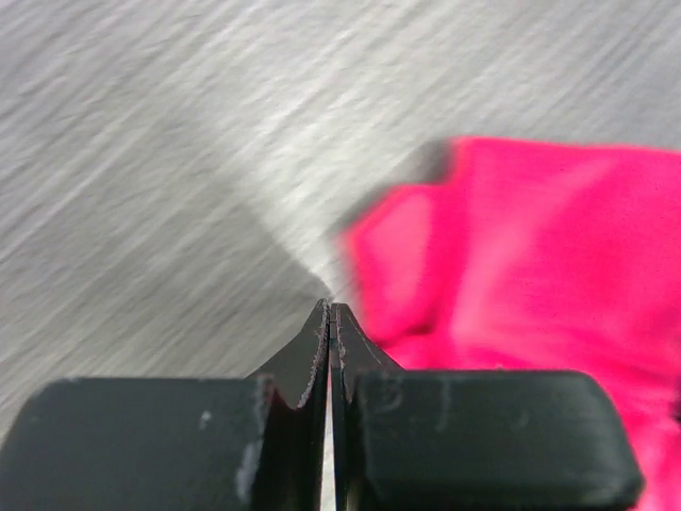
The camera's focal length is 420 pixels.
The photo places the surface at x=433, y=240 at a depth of 152 mm.
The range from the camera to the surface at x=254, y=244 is 148 mm.
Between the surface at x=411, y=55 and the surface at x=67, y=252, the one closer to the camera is the surface at x=67, y=252.
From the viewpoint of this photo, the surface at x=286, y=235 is 151 mm away.
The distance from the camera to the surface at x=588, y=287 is 161 mm.
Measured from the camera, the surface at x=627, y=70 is 185 mm away.
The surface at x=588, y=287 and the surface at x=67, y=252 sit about 186 mm from each other.
